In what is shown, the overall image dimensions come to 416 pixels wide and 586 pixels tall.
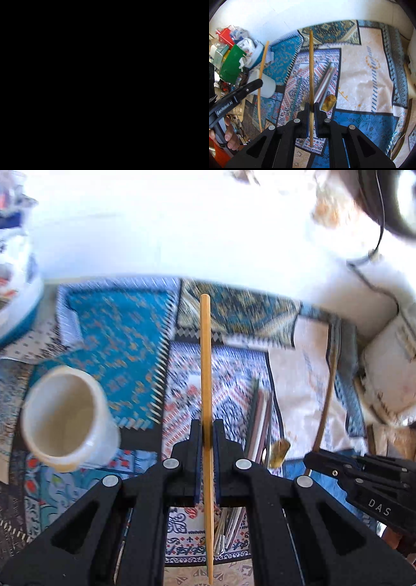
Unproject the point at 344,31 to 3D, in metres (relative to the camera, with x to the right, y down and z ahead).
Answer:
(0.128, -0.200, 0.227)

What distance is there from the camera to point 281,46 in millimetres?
396

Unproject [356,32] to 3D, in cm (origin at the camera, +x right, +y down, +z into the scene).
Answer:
(16.7, -19.3, 20.7)

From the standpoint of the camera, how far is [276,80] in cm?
30.9

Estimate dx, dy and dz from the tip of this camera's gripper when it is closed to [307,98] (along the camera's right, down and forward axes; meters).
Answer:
(-0.008, 0.000, 0.094)

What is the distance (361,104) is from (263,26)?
0.522 m

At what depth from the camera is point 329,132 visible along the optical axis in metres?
0.065

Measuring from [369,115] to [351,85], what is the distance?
0.091 m

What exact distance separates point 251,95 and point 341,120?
1.542 feet

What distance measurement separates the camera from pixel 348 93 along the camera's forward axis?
181 mm

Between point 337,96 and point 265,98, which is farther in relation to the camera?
point 265,98

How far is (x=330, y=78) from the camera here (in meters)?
0.214

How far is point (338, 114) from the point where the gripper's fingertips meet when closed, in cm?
8.9

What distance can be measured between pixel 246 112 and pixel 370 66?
0.625 m

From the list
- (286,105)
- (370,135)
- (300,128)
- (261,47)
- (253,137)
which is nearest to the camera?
(300,128)

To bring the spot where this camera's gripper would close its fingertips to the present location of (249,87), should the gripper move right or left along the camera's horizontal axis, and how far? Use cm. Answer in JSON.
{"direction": "left", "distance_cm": 11.3}

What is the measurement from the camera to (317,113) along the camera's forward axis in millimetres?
95

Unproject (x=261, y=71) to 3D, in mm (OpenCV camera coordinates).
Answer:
(-105, -30, 148)

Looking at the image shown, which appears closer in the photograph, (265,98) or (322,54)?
(322,54)

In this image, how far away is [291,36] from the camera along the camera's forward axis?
1.049 feet

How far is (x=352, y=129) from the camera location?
2.39 inches

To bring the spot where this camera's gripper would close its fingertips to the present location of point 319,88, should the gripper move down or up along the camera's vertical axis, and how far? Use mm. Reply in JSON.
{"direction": "up", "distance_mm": 29}

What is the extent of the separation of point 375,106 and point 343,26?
0.273 metres

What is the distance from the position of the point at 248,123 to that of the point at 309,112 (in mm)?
454

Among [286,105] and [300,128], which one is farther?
[286,105]

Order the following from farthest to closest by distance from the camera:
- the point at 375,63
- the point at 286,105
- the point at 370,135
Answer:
1. the point at 286,105
2. the point at 375,63
3. the point at 370,135

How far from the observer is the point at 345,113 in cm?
17.0
